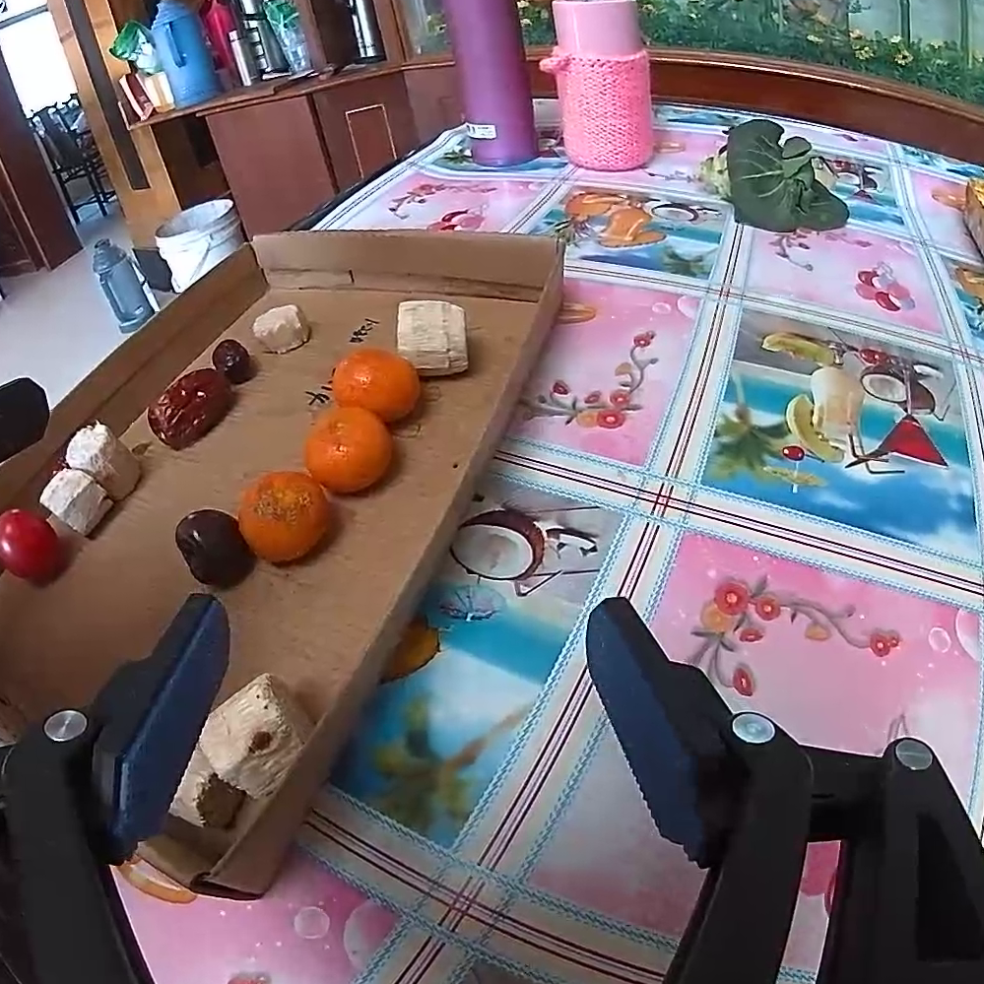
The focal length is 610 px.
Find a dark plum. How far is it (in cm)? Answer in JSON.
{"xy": [211, 547], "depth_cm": 20.0}
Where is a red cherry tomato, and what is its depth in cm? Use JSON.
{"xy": [27, 544], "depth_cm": 21.4}
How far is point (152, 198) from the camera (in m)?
2.022
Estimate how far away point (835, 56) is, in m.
0.805
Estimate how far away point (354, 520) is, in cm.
22.1
